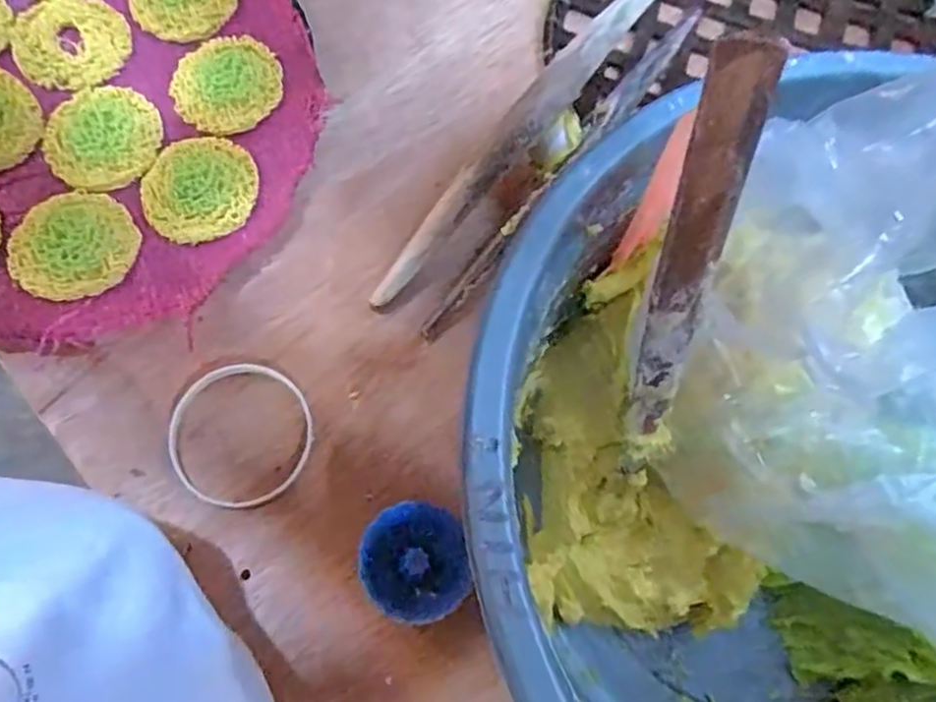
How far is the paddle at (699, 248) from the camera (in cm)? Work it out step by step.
Opposite edges: (761, 36), (629, 432)
Physical size ~ 18.3 cm
Size in pixels = sqrt((761 - 629)**2 + (432 - 36)**2) = 417 px
Focal length ~ 670 px
Depth = focal length * physical size / size in pixels = 670 * 18.3 / 417 = 29.4 cm
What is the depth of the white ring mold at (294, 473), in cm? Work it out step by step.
Opposite edges: (167, 435), (314, 435)
Physical size ~ 9.4 cm
Size in pixels = 314 - 167 = 147 px
Depth = focal length * physical size / size in pixels = 670 * 9.4 / 147 = 42.8 cm
